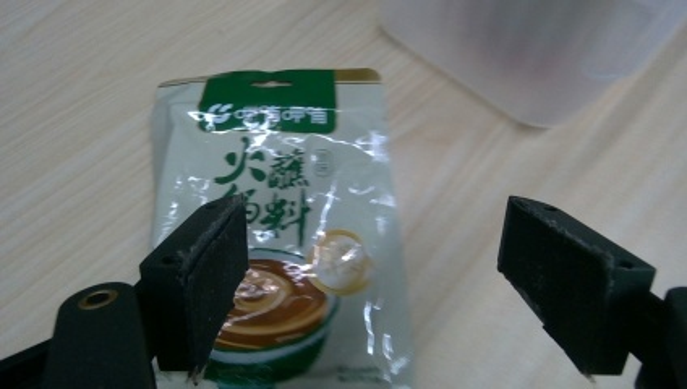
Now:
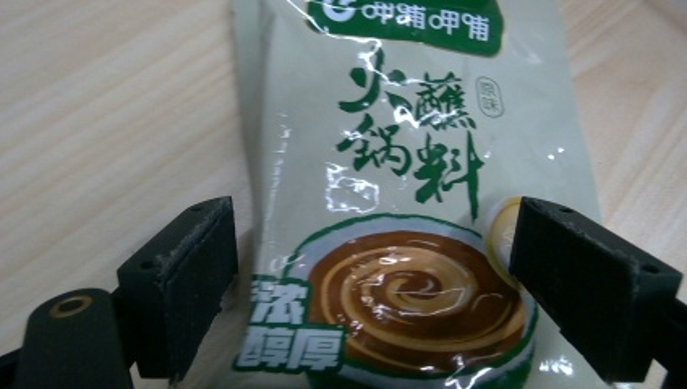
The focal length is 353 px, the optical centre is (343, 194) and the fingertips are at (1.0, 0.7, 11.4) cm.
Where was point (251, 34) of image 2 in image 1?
[160, 137]
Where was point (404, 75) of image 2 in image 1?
[263, 154]
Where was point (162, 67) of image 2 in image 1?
[106, 163]
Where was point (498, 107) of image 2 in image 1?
[327, 170]
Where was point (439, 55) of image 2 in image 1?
[289, 138]
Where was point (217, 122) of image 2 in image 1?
[140, 197]
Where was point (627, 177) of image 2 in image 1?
[425, 209]
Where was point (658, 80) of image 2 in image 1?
[454, 136]
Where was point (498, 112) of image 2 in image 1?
[327, 173]
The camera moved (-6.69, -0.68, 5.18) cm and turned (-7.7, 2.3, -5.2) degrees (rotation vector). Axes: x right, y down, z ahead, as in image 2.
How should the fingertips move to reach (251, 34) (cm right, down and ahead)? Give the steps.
In image 1: (160, 137)
Lens distortion: small
With the camera's turn undone = (160, 137) rotated by (7.7, -2.3, 5.2) degrees = (143, 67)
Shift in x = 143 − 251 = -108 px
Pixels from centre = 143 − 343 = -200 px
Depth = (focal length × move right − pixels from centre × move ahead) / shift = (353 × (-6.69) − (-200) × 5.18) / (-108) = (-2361.57 − (-1036)) / (-108) = -1325.57 / (-108) = 12.3 cm
Right of the camera = (x − centre x) × depth / focal length = (251 − 343) × 12.3 / 353 = -3.2 cm
Down from the camera = (y − centre y) × depth / focal length = (34 − 194) × 12.3 / 353 = -5.6 cm
From the fingertips = (right, down, depth) − fingertips = (-3.2, -5.6, 12.3) − (1.0, 0.7, 11.4) = (-4.2, -6.3, 0.9) cm
Between the fingers? no
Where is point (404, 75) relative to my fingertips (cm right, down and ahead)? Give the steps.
In image 1: (263, 154)
Lens distortion: small
With the camera's turn undone = (263, 154) rotated by (7.7, -2.3, 5.2) degrees = (252, 96)
Shift in x = 252 − 404 = -152 px
Pixels from centre = 252 − 343 = -91 px
Depth = (focal length × move right − pixels from centre × move ahead) / shift = (353 × (-6.69) − (-91) × 5.18) / (-152) = (-2361.57 − (-471.38)) / (-152) = -1890.19 / (-152) = 12.4 cm
Right of the camera = (x − centre x) × depth / focal length = (404 − 343) × 12.4 / 353 = 2.1 cm
Down from the camera = (y − centre y) × depth / focal length = (75 − 194) × 12.4 / 353 = -4.2 cm
From the fingertips = (right, down, depth) − fingertips = (2.1, -4.2, 12.4) − (1.0, 0.7, 11.4) = (1.1, -4.9, 1.0) cm
Between the fingers? no
